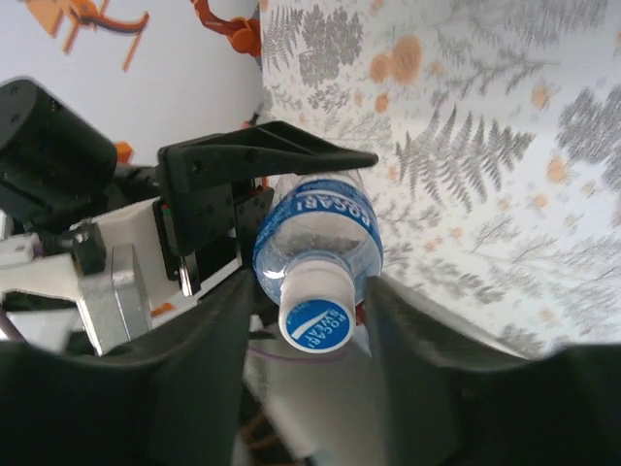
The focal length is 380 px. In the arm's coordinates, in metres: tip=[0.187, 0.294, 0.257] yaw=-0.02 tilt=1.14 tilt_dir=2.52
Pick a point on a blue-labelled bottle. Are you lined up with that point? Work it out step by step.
Blue-labelled bottle: pixel (317, 248)
Where the gripper would land if lowered vertically: (307, 280)
Error right in the image ≈ -0.016 m (measured parallel to the ground, though from here the point appears right of the landing spot)
Error up in the image ≈ 0.005 m
Image right, in the arm's axes = (cos(yaw), sin(yaw)) = (cos(-0.02), sin(-0.02)) = (1.000, -0.020)
Image up, in the arm's axes = (-sin(yaw), cos(yaw)) = (0.020, 1.000)
Move = error right × image right + error up × image up = -0.016 × (1.000, -0.020) + 0.005 × (0.020, 1.000) = (-0.016, 0.005) m
Target = tip + move = (0.187, 0.294) + (-0.016, 0.005) = (0.171, 0.299) m
Length of the move = √((-0.016)² + 0.005²) = 0.017 m
Lined up (within 0.02 m)? 0.017 < 0.02, so yes
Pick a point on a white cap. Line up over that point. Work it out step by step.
White cap: pixel (317, 306)
Where the gripper would land if lowered vertically: (307, 280)
Error right in the image ≈ 0.013 m
Error up in the image ≈ -0.005 m
Image right, in the arm's axes = (cos(yaw), sin(yaw)) = (cos(-0.02), sin(-0.02)) = (1.000, -0.020)
Image up, in the arm's axes = (-sin(yaw), cos(yaw)) = (0.020, 1.000)
Move = error right × image right + error up × image up = 0.013 × (1.000, -0.020) + (-0.005) × (0.020, 1.000) = (0.013, -0.005) m
Target = tip + move = (0.187, 0.294) + (0.013, -0.005) = (0.200, 0.289) m
Length of the move = √(0.013² + (-0.005)²) = 0.014 m
Already lined up (within 0.02 m)? 0.014 < 0.02, so yes
